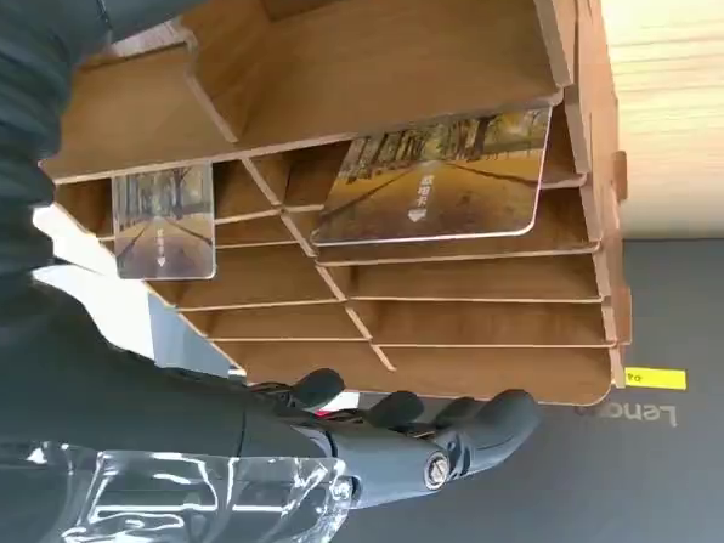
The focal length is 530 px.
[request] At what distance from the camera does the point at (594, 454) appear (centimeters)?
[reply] 30 centimeters.
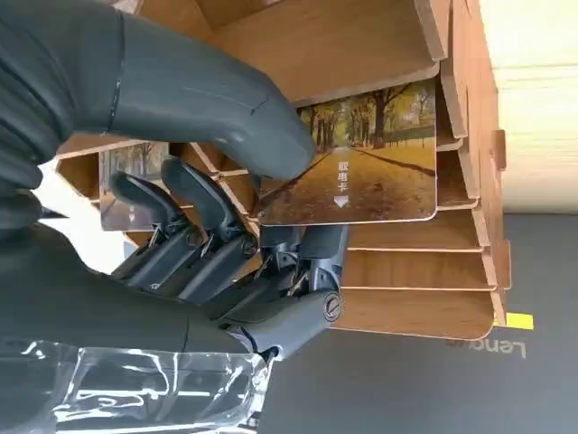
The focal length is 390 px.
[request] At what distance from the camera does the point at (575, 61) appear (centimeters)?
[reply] 19 centimeters.
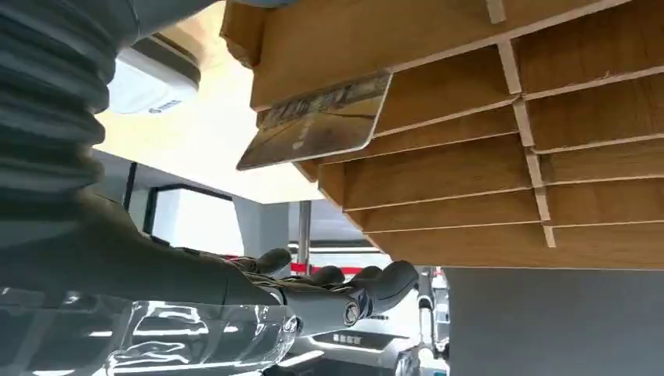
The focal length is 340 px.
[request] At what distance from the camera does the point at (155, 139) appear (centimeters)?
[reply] 39 centimeters.
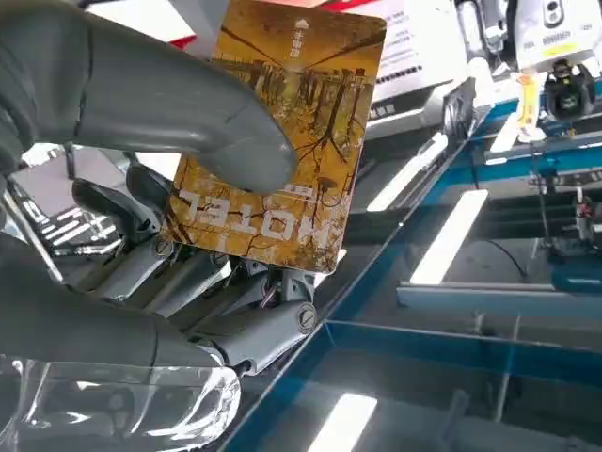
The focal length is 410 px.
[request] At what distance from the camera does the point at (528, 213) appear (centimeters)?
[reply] 329 centimeters.
